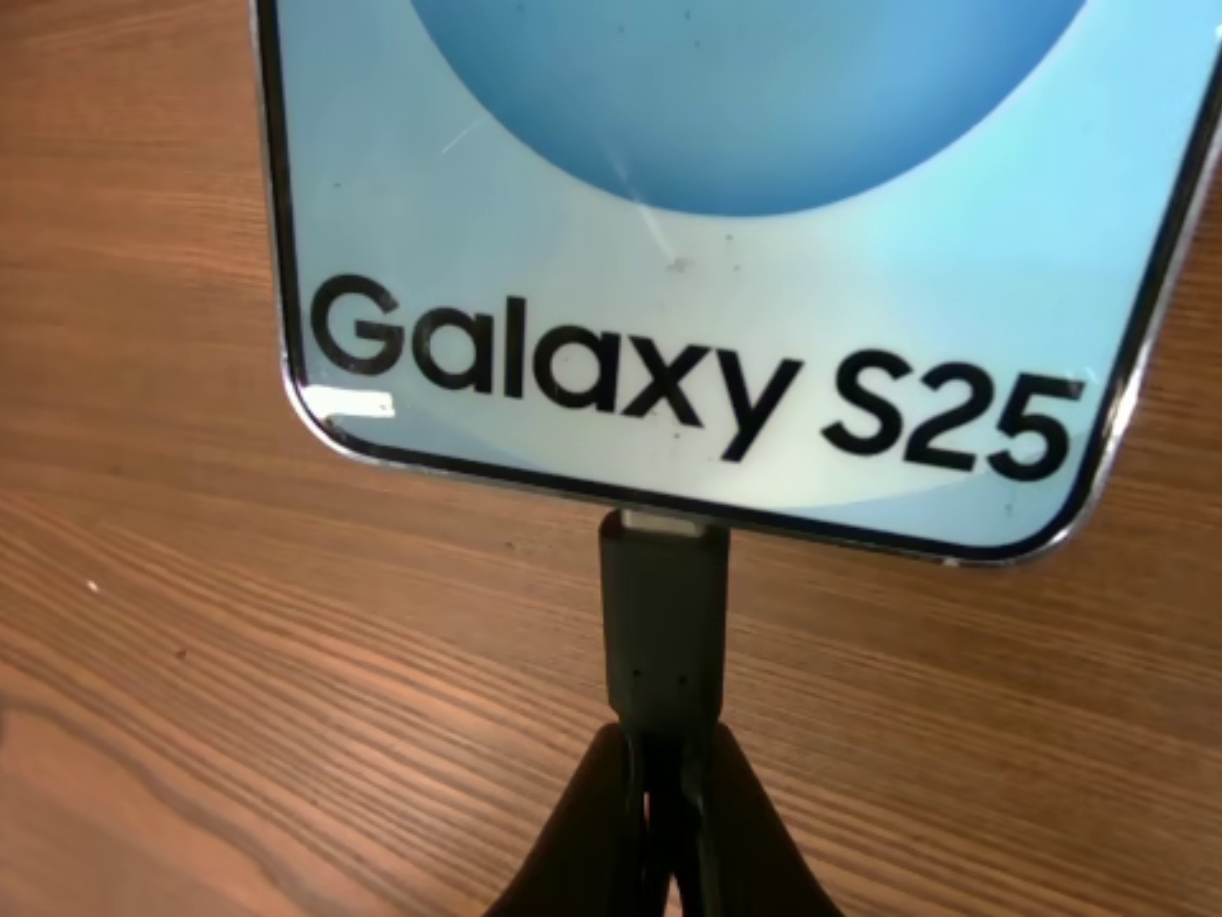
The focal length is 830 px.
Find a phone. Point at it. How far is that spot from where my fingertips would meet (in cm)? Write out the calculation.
Where the fingertips would meet: pixel (665, 759), depth ≈ 9.5 cm
Phone: pixel (729, 255), depth ≈ 5.8 cm
Forward = object depth − fingertip depth = 5.8 − 9.5 = -3.7 cm
Right of the fingertips ≈ 0.5 cm
Down from the fingertips ≈ -4.9 cm
Total distance = √(forward² + right² + down²) = √((-3.7)² + 0.5² + (-4.9)²) = 6.2 cm
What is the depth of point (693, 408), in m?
0.062
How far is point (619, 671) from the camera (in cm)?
8.2
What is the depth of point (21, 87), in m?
0.413
